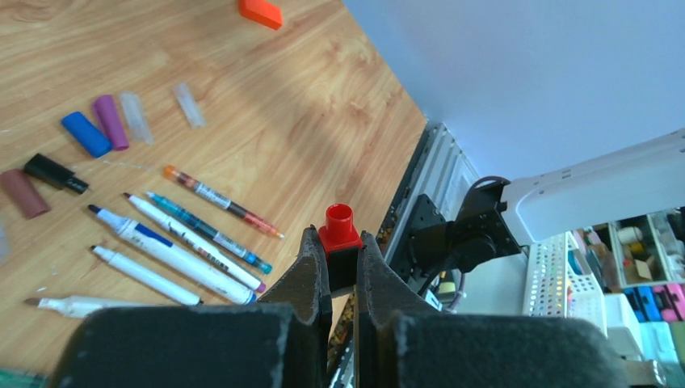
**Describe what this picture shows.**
A black two-fingered gripper holds a small red cap over a wooden table scattered with markers, pens and loose caps, with part of a white robot arm and some storage bins off to the right.

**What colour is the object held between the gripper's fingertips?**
The object held in the gripper is red.

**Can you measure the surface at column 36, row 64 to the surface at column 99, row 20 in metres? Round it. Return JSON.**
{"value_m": 0.07}

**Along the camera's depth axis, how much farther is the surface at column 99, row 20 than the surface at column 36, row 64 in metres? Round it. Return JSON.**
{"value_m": 0.04}

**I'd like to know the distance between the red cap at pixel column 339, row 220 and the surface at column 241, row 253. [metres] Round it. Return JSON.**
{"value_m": 0.20}

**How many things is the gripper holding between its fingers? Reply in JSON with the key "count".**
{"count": 1}

